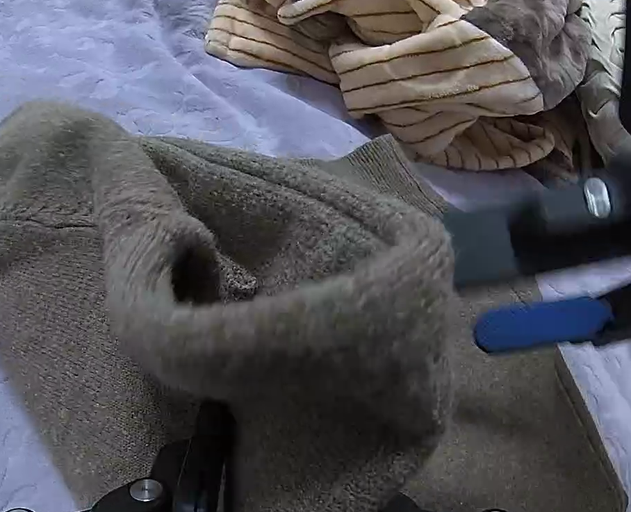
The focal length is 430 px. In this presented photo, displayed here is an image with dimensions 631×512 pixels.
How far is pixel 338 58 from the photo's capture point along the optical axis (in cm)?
31.6

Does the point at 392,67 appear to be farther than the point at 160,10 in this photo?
No

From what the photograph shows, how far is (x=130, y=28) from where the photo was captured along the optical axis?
1.127ft

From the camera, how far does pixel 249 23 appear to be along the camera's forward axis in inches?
13.89

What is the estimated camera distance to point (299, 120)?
0.994ft

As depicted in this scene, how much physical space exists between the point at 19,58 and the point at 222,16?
18.8cm

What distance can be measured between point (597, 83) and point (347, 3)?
241mm

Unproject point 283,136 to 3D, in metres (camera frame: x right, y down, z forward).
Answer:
(-0.021, -0.083, 0.290)

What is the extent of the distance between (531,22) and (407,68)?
0.325 ft

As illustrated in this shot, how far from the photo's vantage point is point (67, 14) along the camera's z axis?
340 mm

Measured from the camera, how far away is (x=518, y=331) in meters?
0.167

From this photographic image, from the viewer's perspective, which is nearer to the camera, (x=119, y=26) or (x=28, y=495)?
(x=28, y=495)

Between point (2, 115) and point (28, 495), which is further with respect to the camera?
point (2, 115)

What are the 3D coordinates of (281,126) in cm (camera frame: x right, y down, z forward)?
(-2.2, -9.3, 29.6)

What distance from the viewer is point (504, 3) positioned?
0.789 ft

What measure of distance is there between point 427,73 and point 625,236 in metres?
0.217

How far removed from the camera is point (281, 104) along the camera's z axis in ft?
1.019

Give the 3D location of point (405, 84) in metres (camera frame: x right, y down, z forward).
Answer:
(0.063, -0.116, 0.270)

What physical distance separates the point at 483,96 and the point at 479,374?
17.6 cm

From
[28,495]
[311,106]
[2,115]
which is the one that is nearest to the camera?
[28,495]

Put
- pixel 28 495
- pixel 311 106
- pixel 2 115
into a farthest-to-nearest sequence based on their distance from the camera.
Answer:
pixel 311 106 → pixel 2 115 → pixel 28 495

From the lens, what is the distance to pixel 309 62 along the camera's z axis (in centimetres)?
36.1

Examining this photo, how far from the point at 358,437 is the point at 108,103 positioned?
28.3 cm
